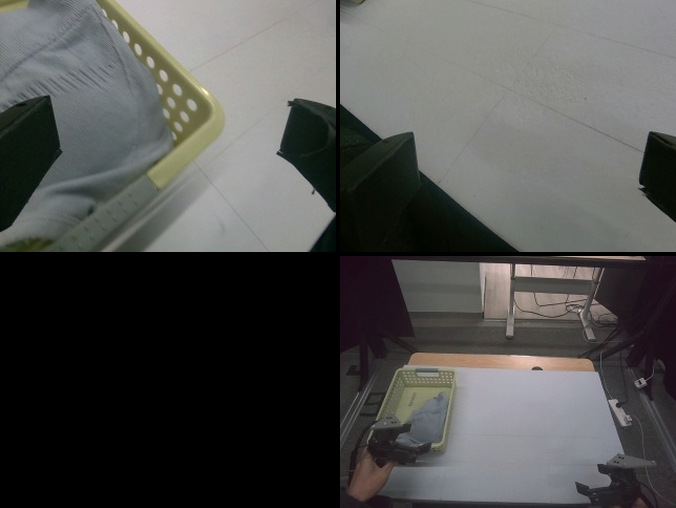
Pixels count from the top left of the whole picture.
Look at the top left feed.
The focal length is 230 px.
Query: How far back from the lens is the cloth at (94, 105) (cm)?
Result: The camera is 14.6 cm from the cloth at (94, 105).
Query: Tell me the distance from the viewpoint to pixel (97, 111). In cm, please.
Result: Somewhere near 14.6 cm.
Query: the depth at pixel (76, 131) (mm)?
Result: 140 mm from the camera.
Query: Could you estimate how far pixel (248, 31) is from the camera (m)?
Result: Its depth is about 0.322 m.
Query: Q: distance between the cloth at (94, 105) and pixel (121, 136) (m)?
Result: Close to 0.027 m.
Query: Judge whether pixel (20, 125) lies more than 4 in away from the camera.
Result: No
